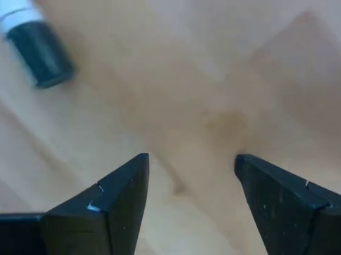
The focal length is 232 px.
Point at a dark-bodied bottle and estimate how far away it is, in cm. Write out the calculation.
Location: (32, 37)
Edge pixels: (13, 48), (49, 26)
Size in pixels = sqrt((49 - 13)^2 + (48 - 26)^2) = 42 px
True size ≈ 1.7 cm
Distance = focal length * true size / size in pixels = 232 * 1.7 / 42 = 9.4 cm
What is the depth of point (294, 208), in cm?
6.9
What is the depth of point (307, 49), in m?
0.086
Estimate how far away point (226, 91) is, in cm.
9.6
